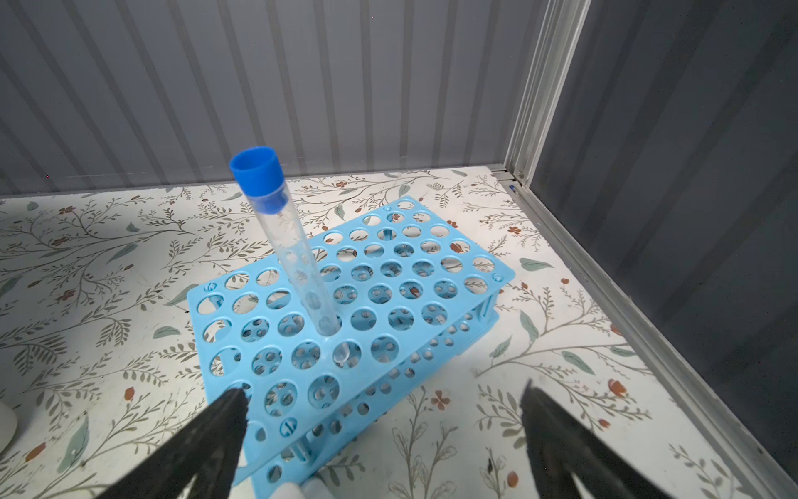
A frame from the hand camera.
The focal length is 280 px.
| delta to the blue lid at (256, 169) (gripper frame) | 4.0cm to the left, then 6.7cm up, then 3.0cm forward |
